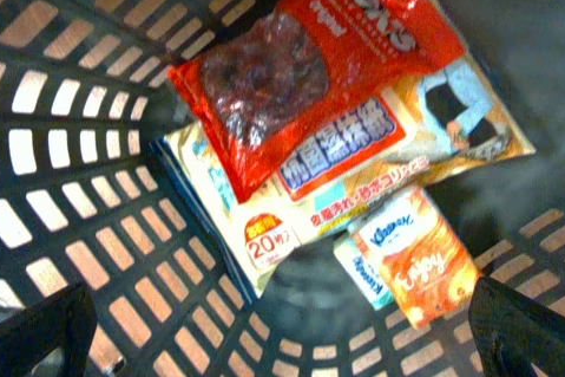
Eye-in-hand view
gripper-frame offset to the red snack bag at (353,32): right: 1.6 inches; up: 1.7 inches; forward: 6.4 inches
